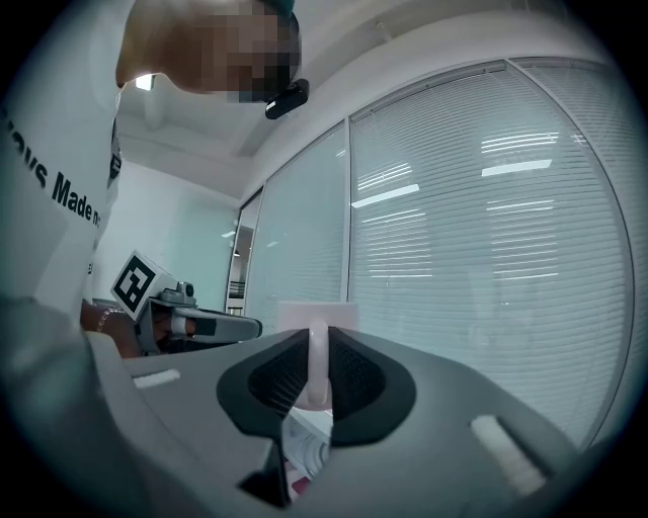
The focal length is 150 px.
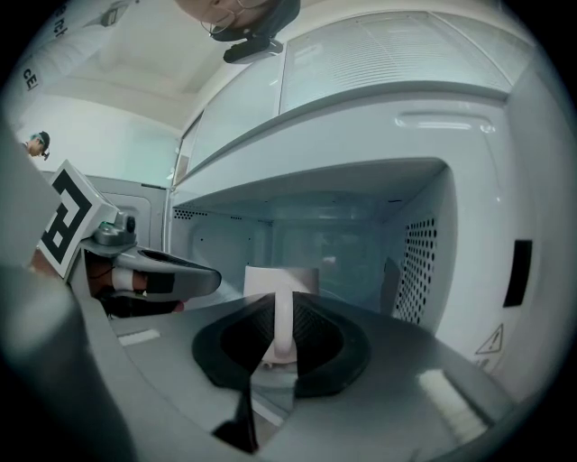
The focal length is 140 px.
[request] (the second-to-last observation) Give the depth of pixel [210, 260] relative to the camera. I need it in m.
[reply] 2.19 m
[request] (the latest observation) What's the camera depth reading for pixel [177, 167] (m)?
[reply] 1.93 m
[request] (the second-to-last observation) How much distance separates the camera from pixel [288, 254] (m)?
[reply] 1.07 m
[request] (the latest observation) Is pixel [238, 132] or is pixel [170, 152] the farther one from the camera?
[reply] Pixel [170, 152]
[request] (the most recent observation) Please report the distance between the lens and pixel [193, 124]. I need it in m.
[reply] 1.62 m
